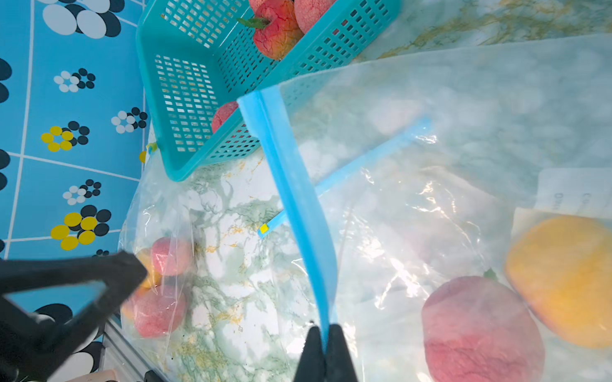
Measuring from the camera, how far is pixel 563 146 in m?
0.21

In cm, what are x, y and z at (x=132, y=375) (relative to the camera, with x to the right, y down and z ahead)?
(-34.1, 34.0, 57.0)

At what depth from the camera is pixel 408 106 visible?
280 mm

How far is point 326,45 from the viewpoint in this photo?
0.26 metres

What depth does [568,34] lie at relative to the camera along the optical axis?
0.702 ft

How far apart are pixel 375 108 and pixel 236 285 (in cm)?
29.9

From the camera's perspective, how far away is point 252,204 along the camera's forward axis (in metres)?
0.40

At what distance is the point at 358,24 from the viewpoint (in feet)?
0.84

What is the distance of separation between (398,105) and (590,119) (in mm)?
148

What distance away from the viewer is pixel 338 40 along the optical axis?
26.5cm

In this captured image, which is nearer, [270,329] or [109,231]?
[270,329]

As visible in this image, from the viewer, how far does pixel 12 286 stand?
0.12 meters

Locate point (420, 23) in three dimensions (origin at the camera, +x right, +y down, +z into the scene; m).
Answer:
(0.119, -0.162, 0.281)

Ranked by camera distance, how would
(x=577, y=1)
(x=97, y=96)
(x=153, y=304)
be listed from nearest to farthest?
(x=577, y=1) → (x=153, y=304) → (x=97, y=96)

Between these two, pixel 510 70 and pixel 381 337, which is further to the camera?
pixel 381 337

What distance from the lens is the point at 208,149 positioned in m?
0.30

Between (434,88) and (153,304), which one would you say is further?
(153,304)

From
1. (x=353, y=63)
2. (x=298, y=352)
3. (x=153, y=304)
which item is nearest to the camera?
(x=353, y=63)

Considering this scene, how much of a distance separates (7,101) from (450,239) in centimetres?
70.2

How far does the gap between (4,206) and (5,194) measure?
20 millimetres

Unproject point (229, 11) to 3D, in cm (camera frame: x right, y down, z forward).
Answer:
(-12.0, -26.6, 43.8)

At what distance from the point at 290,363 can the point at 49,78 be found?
0.62 meters

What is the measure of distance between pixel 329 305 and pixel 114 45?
0.71 m
